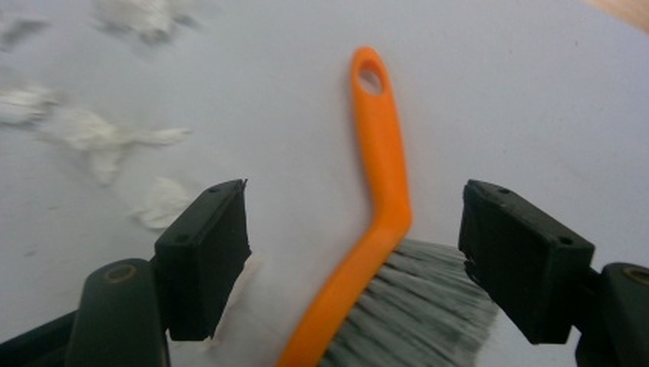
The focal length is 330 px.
The hand brush near (383, 230) lies at roughly 17.1 cm from the camera.
Going straight from the hand brush near (383, 230) to point (117, 129) covers 15.8 cm.
The distance separating point (325, 337) and point (577, 136) is roughly 18.9 cm.
Out of point (185, 72) and point (28, 280), the one further from the camera is point (185, 72).
Between point (577, 136) and point (325, 337), the greater distance from the camera belongs to point (577, 136).
As the crow flies, point (129, 146) to point (616, 220) is 27.8 cm.
